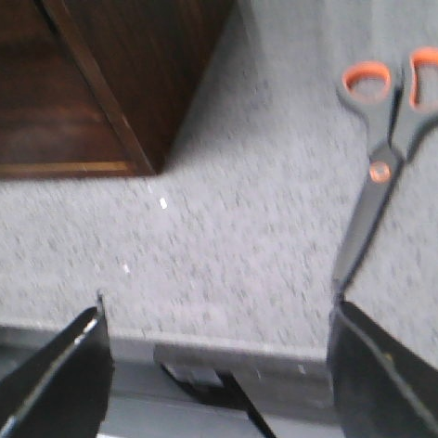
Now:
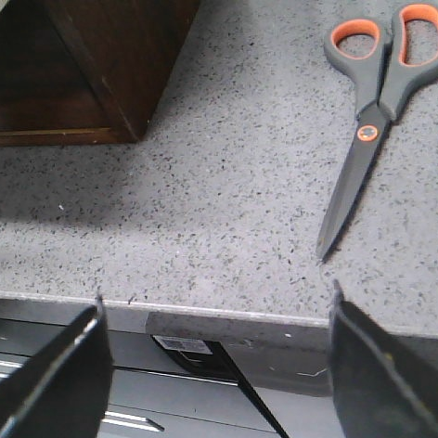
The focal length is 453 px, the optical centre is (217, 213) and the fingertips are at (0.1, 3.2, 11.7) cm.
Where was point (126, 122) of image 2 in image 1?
[144, 155]
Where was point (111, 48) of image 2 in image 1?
[131, 88]
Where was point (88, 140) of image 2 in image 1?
[106, 174]
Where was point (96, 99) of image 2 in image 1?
[116, 135]
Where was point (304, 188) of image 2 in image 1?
[318, 224]
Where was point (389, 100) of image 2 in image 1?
[400, 140]
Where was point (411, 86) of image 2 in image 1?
[422, 127]
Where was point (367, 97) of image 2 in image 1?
[378, 137]
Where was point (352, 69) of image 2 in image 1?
[363, 110]
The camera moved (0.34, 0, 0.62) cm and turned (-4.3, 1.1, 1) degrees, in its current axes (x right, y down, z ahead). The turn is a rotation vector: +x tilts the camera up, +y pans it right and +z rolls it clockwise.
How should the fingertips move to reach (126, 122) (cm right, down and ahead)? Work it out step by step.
Match in image 1: (144, 155)
Lens distortion: small
Without the rotation = (144, 155) rotated by (4.3, -1.1, -1) degrees = (133, 121)
Disparity in x = 133 − 126 = 7 px, too small to triangulate
Estimated depth ≈ 29.7 cm
Right of the camera = (x − centre x) × depth / focal length = (126 − 217) × 29.7 / 453 = -6.0 cm
Down from the camera = (y − centre y) × depth / focal length = (122 − 213) × 29.7 / 453 = -6.0 cm
Offset = (right, down, depth) − fingertips = (-6.0, -6.0, 29.7) − (0.1, 3.2, 11.7) = (-6.1, -9.2, 18.0) cm
Is that point where the fingertips would close? no
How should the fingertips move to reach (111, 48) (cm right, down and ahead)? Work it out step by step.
Match in image 1: (131, 88)
Lens distortion: small
Without the rotation = (131, 88) rotated by (4.3, -1.1, -1) degrees = (117, 52)
Disparity in x = 117 − 111 = 6 px, too small to triangulate
Estimated depth ≈ 27.5 cm
Right of the camera ≈ -6.3 cm
Down from the camera ≈ -9.9 cm
Offset = (right, down, depth) − fingertips = (-6.3, -9.9, 27.5) − (0.1, 3.2, 11.7) = (-6.4, -13.1, 15.8) cm
Is that point where the fingertips would close? no
